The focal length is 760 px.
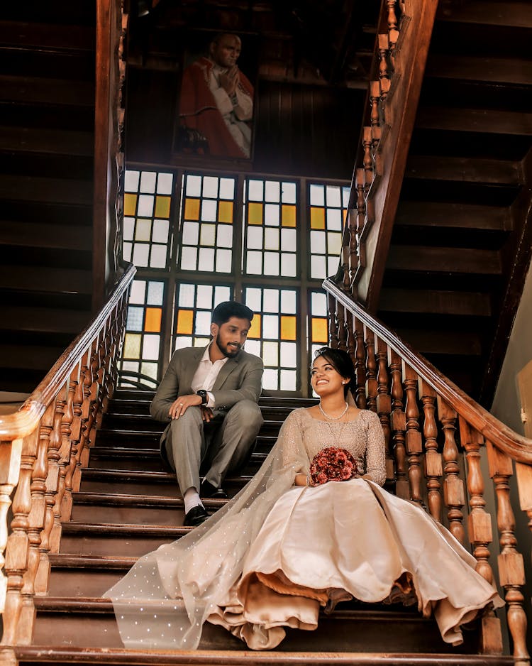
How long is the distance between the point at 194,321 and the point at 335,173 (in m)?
2.18

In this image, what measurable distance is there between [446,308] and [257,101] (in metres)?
3.84

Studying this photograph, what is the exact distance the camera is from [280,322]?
696 cm

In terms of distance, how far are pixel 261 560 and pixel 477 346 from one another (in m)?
3.00

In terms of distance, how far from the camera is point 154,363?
6656 millimetres

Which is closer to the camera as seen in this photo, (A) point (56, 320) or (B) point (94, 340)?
(B) point (94, 340)

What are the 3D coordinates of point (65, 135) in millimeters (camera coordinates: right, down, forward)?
(-1256, -1238, 4777)

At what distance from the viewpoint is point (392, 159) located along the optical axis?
4.36 metres

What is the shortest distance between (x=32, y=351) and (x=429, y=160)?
303 centimetres

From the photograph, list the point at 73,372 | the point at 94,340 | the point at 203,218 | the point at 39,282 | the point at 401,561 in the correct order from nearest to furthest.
the point at 401,561, the point at 73,372, the point at 94,340, the point at 39,282, the point at 203,218

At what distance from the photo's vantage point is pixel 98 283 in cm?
491

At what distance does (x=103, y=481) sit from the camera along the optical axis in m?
3.96

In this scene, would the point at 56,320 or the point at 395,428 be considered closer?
the point at 395,428

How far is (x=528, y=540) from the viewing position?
4.51 m

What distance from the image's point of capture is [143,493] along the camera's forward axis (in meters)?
3.96

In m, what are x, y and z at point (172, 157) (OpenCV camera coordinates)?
(-0.93, -1.74, 7.56)

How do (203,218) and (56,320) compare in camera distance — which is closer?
(56,320)

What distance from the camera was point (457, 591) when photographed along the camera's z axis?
2639 mm

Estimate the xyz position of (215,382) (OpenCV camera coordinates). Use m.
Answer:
(-0.29, 0.29, 4.45)

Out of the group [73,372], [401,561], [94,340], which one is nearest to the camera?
[401,561]

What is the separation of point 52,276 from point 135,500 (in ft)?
6.98

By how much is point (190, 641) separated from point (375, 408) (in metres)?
2.01

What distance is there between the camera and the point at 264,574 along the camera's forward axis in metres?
2.62
